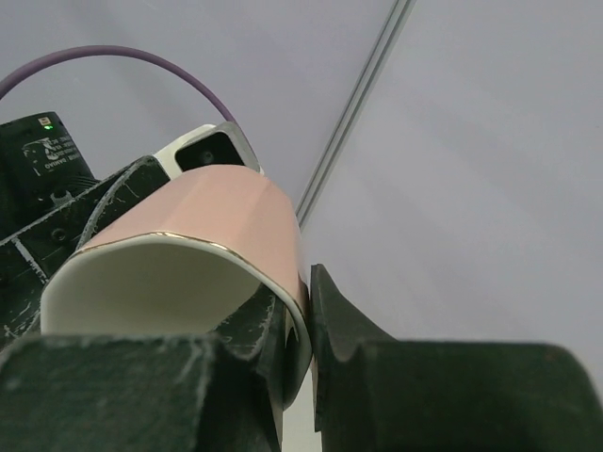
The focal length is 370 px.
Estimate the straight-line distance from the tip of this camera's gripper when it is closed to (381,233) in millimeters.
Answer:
578

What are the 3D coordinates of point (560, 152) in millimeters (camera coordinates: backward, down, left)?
(-436, -92, -309)

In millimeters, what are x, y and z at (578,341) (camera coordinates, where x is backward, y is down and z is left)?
(-390, 121, -296)

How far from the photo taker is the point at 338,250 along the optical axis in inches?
32.55

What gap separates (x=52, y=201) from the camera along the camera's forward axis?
0.242m

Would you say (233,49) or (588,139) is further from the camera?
(233,49)

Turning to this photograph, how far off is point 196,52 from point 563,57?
1.887ft

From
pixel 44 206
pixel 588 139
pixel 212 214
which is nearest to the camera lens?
pixel 212 214

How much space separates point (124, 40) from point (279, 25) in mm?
275

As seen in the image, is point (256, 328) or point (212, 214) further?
point (212, 214)

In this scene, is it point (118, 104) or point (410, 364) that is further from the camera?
point (118, 104)

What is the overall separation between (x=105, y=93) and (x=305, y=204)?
502mm

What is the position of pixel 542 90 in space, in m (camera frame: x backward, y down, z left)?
(-0.464, -0.177, -0.306)

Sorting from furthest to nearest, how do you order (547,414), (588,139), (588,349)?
(588,139)
(588,349)
(547,414)

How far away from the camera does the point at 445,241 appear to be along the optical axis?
1.865 feet

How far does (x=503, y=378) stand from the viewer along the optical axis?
0.105 feet

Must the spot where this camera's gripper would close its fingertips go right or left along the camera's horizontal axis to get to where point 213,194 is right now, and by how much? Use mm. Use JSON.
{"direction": "left", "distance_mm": 32}

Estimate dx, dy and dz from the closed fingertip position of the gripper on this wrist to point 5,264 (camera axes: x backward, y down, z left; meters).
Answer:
(-0.016, -0.002, 0.134)

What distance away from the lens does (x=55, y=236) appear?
0.590 ft

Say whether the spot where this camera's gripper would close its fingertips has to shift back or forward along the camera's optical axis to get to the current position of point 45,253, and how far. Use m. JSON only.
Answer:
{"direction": "forward", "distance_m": 0.026}

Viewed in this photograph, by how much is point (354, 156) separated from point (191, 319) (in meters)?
0.716

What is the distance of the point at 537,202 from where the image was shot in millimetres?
451

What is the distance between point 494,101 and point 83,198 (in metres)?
0.540

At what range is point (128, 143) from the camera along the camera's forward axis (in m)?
0.737

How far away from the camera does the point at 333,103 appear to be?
0.814m

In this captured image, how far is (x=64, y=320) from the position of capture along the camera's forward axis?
0.380 ft

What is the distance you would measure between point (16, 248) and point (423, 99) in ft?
2.119
